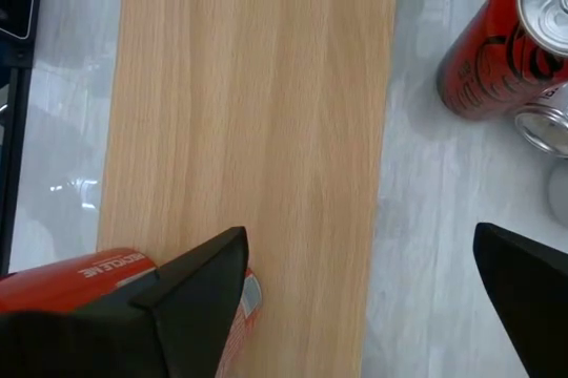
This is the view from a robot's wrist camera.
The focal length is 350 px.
If the next step is grabbing the red can at pixel column 532, row 42, which way, left or right in the camera image, should the gripper head?
Answer: Right.
Treated as a south-up map, would the red can at pixel column 532, row 42 lie to the north of the silver can at pixel column 565, row 120?
Answer: No.
